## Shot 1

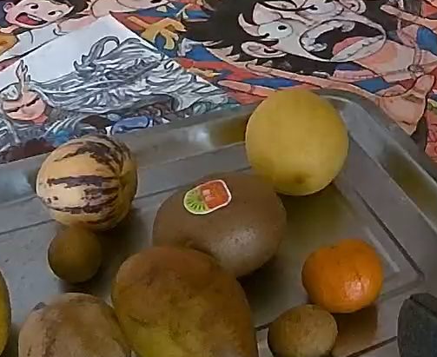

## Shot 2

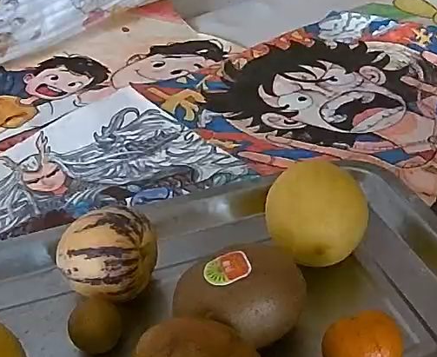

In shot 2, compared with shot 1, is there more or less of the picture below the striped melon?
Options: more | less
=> less
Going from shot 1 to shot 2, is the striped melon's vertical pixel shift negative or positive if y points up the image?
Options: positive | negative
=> negative
